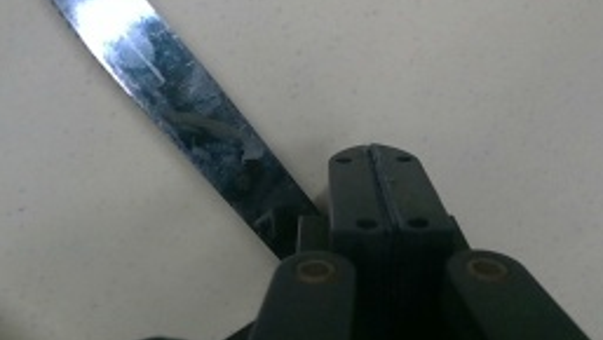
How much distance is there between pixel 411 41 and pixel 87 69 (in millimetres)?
79

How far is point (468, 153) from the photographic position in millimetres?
133

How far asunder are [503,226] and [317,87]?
6.2cm

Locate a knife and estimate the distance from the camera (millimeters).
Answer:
[148,71], 119 millimeters

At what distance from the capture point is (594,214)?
13.9cm

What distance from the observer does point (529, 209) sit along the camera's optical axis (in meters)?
0.136

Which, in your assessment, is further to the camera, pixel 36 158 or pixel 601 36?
pixel 601 36

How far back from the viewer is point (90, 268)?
0.118m

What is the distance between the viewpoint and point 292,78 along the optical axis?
0.125m

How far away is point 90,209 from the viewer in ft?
0.388

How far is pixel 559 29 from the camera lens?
5.37 inches

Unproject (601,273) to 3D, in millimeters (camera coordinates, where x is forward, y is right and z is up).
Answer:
(140, 85, -29)

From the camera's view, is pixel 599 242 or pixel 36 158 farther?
pixel 599 242

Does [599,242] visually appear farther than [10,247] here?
Yes

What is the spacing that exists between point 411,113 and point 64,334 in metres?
0.097

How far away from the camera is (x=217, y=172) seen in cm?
12.2

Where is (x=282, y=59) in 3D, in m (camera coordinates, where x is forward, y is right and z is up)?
(0.124, -0.004, 0.027)
